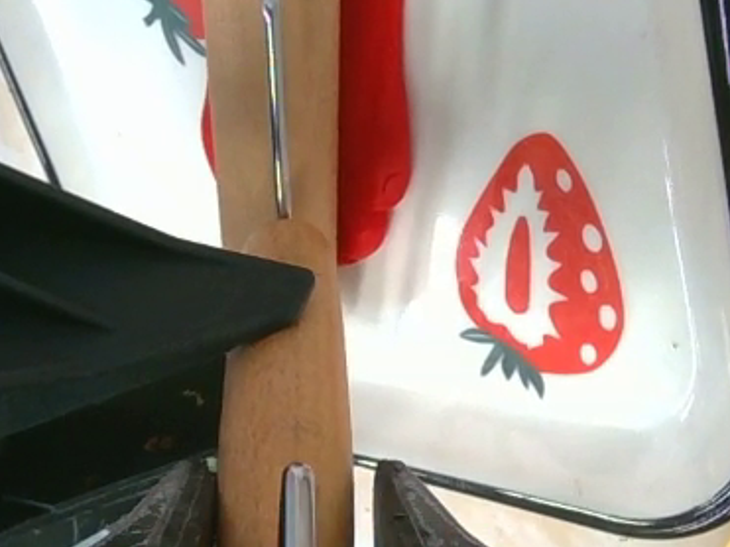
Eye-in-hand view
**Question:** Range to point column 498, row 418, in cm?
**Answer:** Its depth is about 23.2 centimeters.

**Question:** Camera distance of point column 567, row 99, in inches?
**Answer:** Roughly 7.1 inches from the viewpoint.

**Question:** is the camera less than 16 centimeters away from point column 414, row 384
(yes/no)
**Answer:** no

